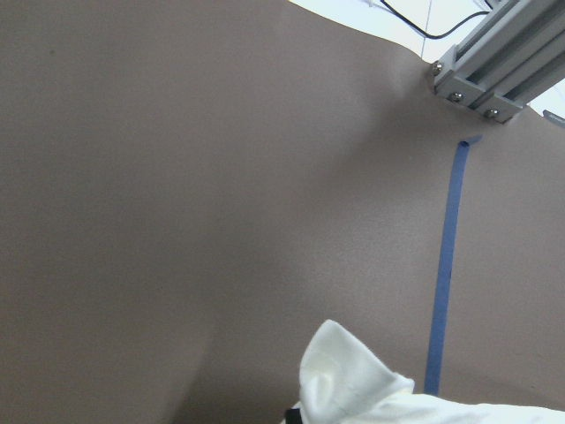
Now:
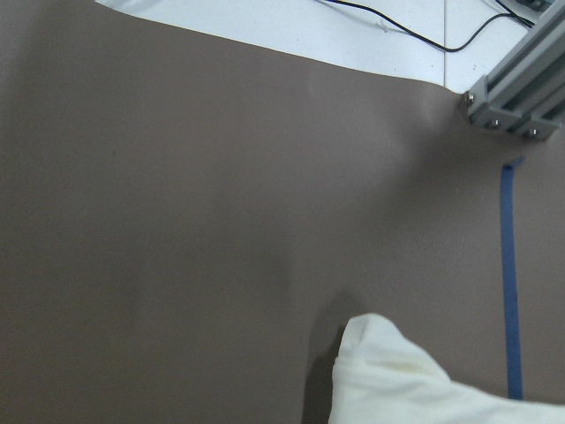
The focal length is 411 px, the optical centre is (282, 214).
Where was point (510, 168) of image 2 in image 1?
[466, 144]
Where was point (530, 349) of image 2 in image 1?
[456, 325]
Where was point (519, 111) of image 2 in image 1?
[483, 85]
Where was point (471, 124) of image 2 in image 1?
[435, 95]
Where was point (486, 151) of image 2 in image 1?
[446, 125]
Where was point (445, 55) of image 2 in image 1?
[425, 39]
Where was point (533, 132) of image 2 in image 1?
[494, 111]
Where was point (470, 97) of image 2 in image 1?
[439, 66]
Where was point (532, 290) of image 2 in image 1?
[469, 267]
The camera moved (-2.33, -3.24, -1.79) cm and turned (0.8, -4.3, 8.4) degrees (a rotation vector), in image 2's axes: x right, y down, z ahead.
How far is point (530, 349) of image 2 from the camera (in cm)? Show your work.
Match in image 1: (456, 325)
Lens distortion: small
Without the rotation = (456, 325) rotated by (-0.8, 4.3, -8.4) degrees = (510, 305)
Parallax in y = 305 - 349 = -44 px
Pixels from centre = 305 - 214 = 91 px
Depth = (focal length * move down - pixels from centre * move ahead) / parallax = (411 * (-3.24) - 91 * (-1.79)) / (-44) = (-1331.64 - (-162.89)) / (-44) = -1168.75 / (-44) = 26.6 cm
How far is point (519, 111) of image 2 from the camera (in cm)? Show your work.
Match in image 1: (483, 85)
Lens distortion: small
Without the rotation = (483, 85) rotated by (-0.8, 4.3, -8.4) degrees = (500, 55)
Parallax in y = 55 - 111 = -56 px
Pixels from centre = 55 - 214 = -159 px
Depth = (focal length * move down - pixels from centre * move ahead) / parallax = (411 * (-3.24) - (-159) * (-1.79)) / (-56) = (-1331.64 - 284.61) / (-56) = -1616.25 / (-56) = 28.9 cm
